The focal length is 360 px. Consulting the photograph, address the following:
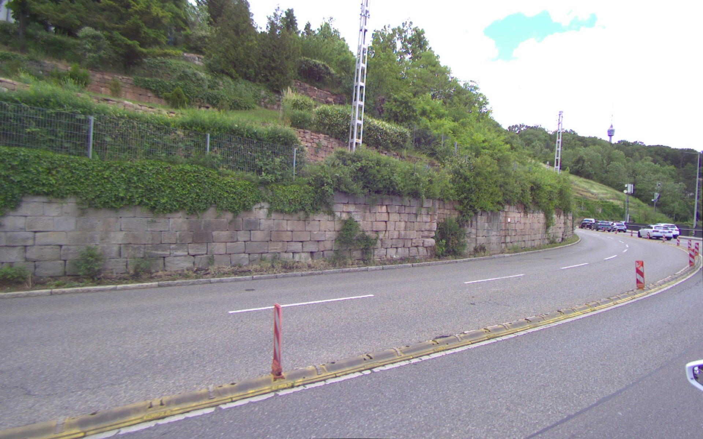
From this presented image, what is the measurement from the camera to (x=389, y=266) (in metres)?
11.9

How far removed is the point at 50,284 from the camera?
750 centimetres

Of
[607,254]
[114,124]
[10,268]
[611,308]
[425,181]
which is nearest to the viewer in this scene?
[611,308]

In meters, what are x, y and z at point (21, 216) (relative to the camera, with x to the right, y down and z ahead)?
(-6.87, -0.11, 7.46)

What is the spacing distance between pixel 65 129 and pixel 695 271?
18260 mm

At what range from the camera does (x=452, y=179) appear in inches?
641

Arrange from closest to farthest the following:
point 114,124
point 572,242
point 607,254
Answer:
point 114,124
point 607,254
point 572,242

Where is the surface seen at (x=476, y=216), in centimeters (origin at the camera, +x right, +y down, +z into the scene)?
(545, -25, 1611)

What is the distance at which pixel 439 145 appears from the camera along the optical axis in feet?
60.7

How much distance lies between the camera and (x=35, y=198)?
7.62 meters

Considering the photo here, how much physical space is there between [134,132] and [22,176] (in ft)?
7.94

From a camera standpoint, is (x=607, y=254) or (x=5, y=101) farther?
(x=607, y=254)

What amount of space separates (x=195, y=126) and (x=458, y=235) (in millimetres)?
10564

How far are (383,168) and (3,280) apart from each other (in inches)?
392

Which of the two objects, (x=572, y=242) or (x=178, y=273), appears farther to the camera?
(x=572, y=242)

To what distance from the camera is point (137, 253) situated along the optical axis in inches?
335

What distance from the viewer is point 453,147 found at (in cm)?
1747

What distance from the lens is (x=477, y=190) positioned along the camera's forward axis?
16.1m

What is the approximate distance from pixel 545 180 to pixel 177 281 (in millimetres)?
19761

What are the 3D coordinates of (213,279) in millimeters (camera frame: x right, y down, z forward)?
(-3484, 1361, 8939)

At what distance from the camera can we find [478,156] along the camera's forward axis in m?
15.8

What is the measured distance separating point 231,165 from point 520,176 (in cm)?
1597

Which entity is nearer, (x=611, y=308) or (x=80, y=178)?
(x=611, y=308)
